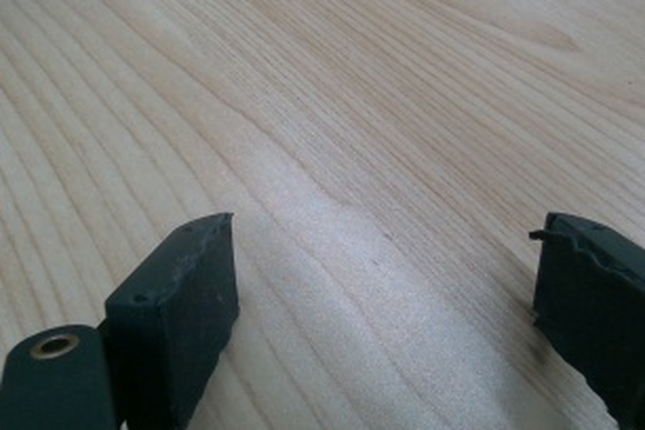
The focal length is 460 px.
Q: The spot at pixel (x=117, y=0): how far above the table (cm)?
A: 0.0 cm
